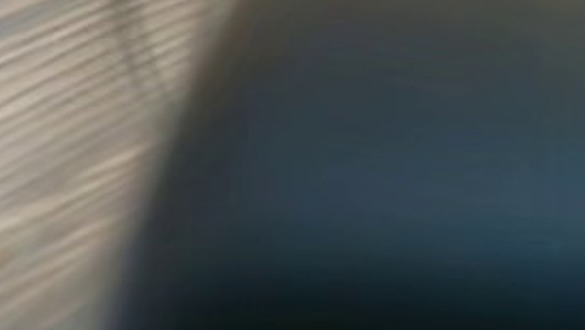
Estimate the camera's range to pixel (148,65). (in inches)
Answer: I'd estimate 19.2 inches.
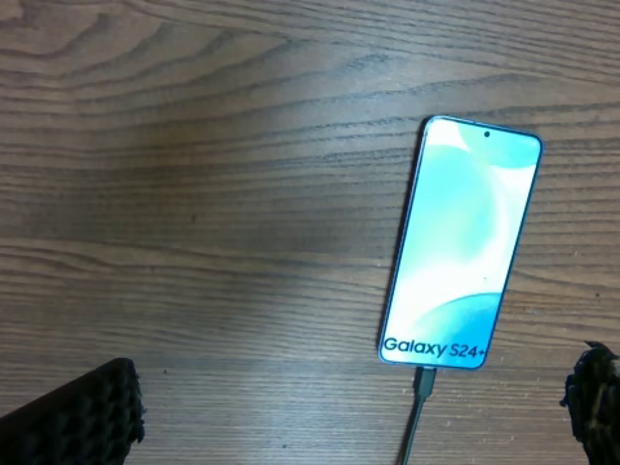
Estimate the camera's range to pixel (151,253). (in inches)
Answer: I'd estimate 9.9 inches.
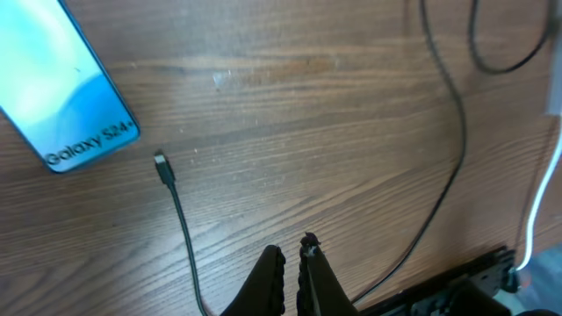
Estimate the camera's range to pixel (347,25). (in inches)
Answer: I'd estimate 11.6 inches.
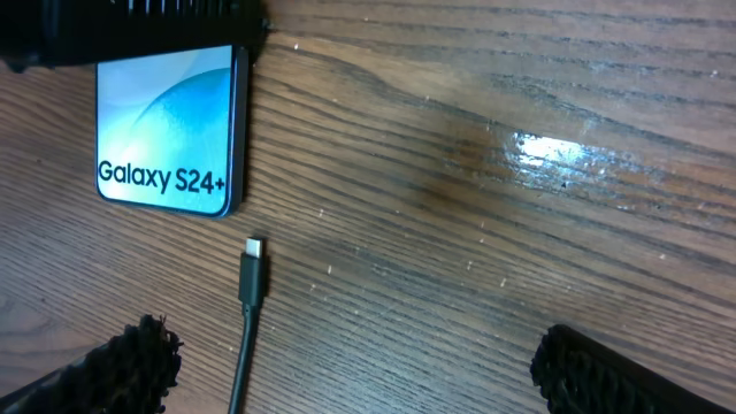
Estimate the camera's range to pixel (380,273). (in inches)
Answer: I'd estimate 5.6 inches.
